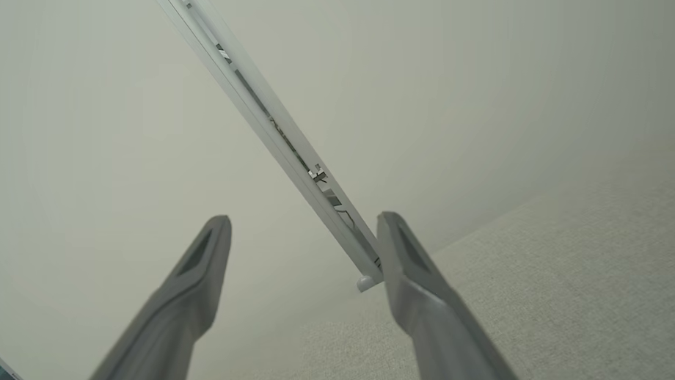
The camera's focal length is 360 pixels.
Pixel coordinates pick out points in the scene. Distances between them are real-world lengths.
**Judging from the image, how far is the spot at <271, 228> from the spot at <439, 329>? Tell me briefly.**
Around 69.4 cm, point to point.

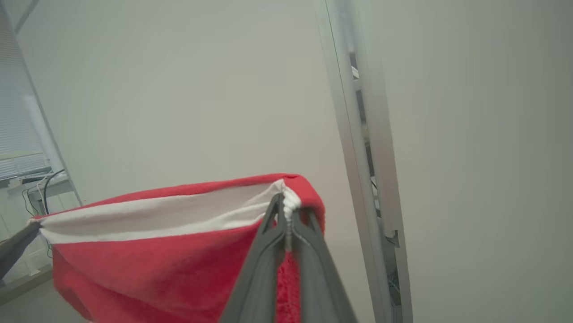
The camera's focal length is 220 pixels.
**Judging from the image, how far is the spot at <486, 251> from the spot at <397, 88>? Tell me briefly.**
Around 26.2 cm, point to point.

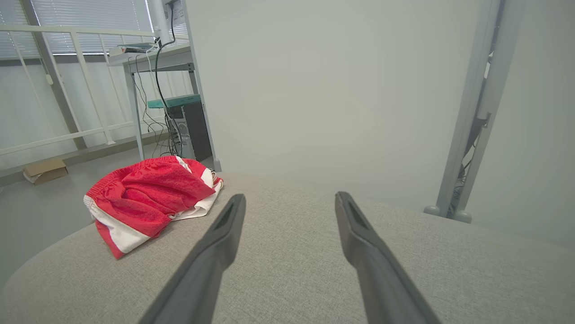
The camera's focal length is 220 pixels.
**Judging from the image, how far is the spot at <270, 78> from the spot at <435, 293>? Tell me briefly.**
Around 71.5 cm, point to point.

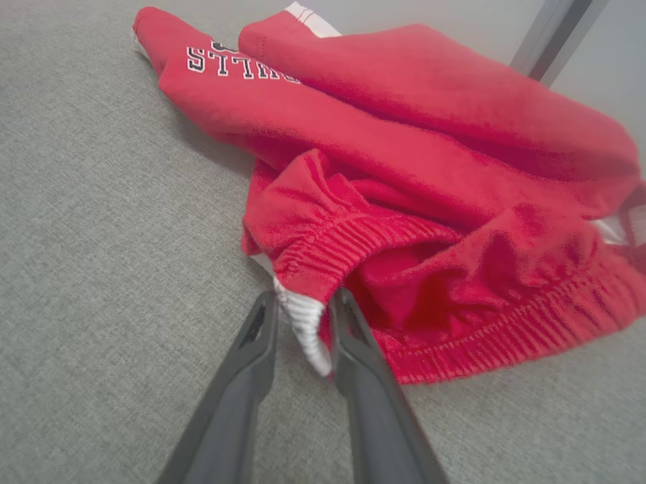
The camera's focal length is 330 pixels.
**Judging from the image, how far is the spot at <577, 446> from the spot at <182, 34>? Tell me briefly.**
Around 25.0 cm, point to point.

